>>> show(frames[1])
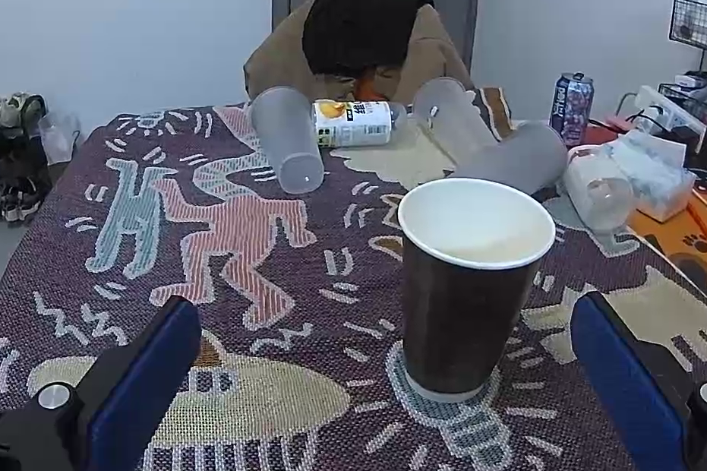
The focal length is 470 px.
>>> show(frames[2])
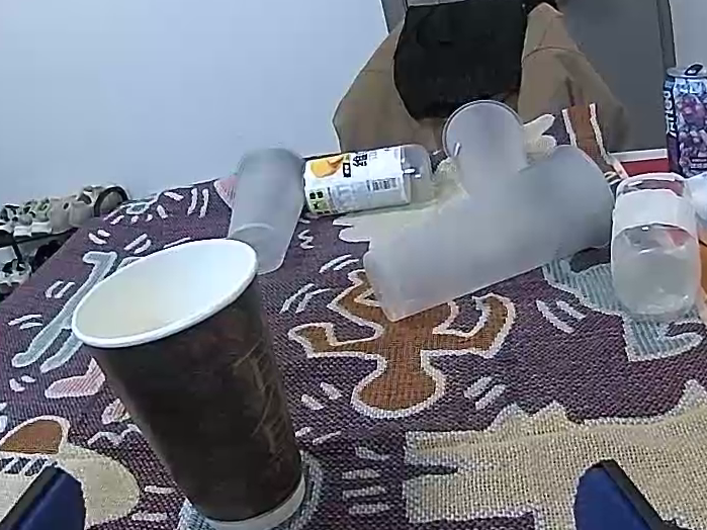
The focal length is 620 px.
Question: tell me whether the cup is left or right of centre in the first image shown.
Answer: right

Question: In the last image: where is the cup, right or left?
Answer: left

